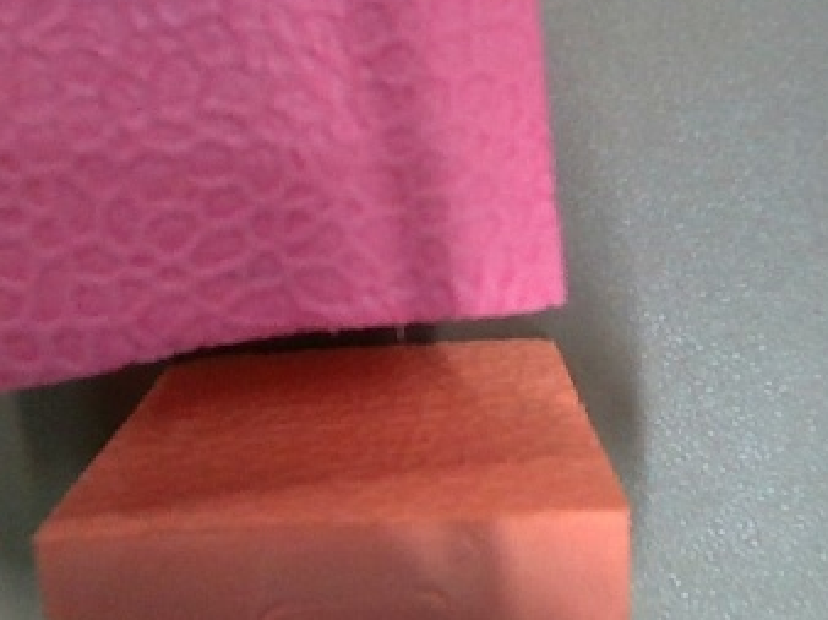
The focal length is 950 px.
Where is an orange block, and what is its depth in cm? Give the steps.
Location: (336, 569)
Endpoints: (40, 583), (628, 583)
Span in pixels = 628 - 40 = 588 px
True span ≈ 5.7 cm
Depth = focal length · true span / span in pixels = 950 · 5.7 / 588 = 9.2 cm
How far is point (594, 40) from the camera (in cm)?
14.3
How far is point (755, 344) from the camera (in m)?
0.15
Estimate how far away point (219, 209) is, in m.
0.08
